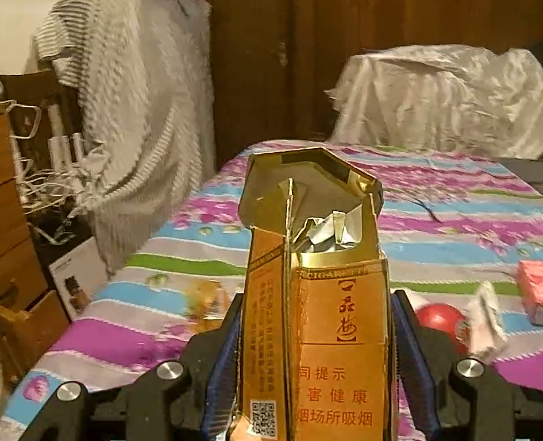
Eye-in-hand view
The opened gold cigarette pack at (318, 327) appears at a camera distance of 10.1 centimetres.
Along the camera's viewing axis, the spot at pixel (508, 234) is 63.0 centimetres out.
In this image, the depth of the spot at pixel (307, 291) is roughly 10.7 centimetres.
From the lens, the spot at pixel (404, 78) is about 151.1 centimetres away.
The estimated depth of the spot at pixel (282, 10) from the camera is 235.5 centimetres.
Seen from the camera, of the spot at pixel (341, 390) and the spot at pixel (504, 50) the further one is the spot at pixel (504, 50).
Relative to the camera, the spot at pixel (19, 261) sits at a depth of 82.1 centimetres.
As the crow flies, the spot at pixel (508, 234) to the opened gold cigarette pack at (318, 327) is 71.8 centimetres.
